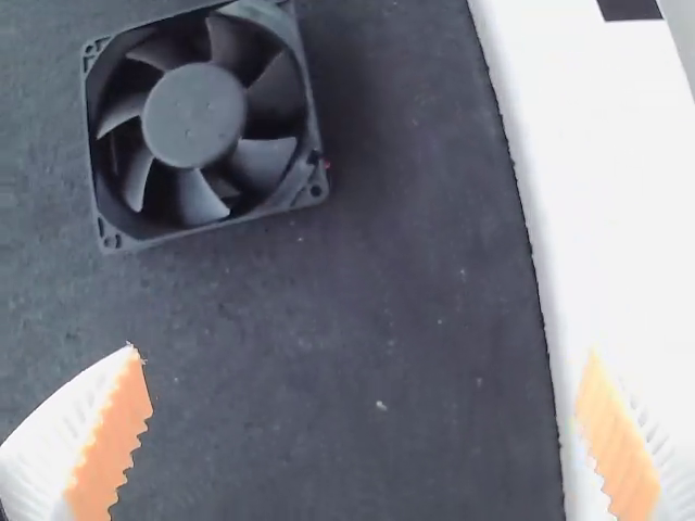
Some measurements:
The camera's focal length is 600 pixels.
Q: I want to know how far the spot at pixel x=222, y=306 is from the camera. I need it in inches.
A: 9.9 inches
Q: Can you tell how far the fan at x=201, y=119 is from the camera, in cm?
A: 21.9 centimetres
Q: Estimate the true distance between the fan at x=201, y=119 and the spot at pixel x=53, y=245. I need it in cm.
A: 9.7 centimetres
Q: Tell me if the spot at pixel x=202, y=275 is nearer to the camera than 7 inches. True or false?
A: false
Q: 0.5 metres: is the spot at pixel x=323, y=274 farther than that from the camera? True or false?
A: false
